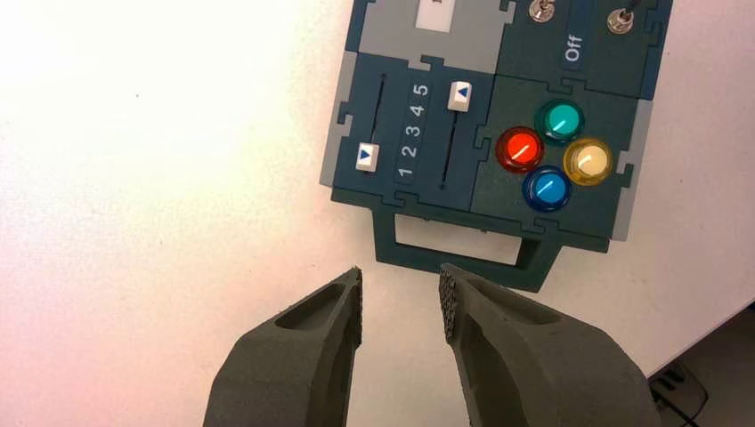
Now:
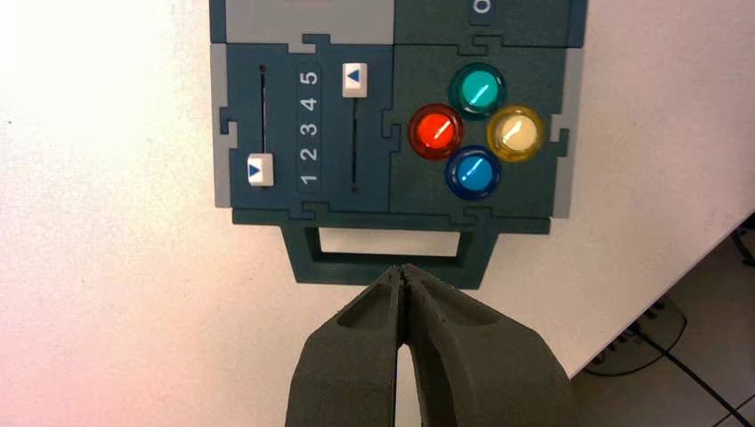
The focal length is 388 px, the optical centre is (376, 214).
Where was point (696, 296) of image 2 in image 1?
[718, 373]
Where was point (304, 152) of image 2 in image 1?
[405, 149]
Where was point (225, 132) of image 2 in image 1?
[341, 123]
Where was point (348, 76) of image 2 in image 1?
[458, 91]
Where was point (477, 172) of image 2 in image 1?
[551, 188]
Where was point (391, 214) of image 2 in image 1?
[470, 214]
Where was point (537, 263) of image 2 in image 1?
[579, 293]
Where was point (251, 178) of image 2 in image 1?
[360, 161]
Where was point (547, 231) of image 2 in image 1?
[604, 250]
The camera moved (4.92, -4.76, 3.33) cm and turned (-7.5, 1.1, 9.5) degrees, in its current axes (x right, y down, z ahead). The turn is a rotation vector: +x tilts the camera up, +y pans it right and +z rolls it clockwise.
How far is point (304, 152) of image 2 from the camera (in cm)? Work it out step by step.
Match in image 1: (405, 149)
Lens distortion: small
With the camera's turn undone = (405, 149) rotated by (7.5, -1.1, -9.5) degrees = (383, 92)
Parallax in x = 383 - 304 = 79 px
Pixels from centre = 383 - 376 = 7 px
Depth = (focal length * move right - pixels from centre * move ahead) / parallax = (388 * 4.92 - 7 * 3.33) / 79 = (1908.96 - 23.31) / 79 = 1885.65 / 79 = 23.9 cm
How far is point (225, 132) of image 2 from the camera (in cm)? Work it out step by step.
Match in image 1: (341, 123)
Lens distortion: small
With the camera's turn undone = (341, 123) rotated by (7.5, -1.1, -9.5) degrees = (312, 75)
Parallax in x = 312 - 225 = 87 px
Pixels from centre = 312 - 376 = -64 px
Depth = (focal length * move right - pixels from centre * move ahead) / parallax = (388 * 4.92 - (-64) * 3.33) / 87 = (1908.96 - (-213.12)) / 87 = 2122.08 / 87 = 24.4 cm
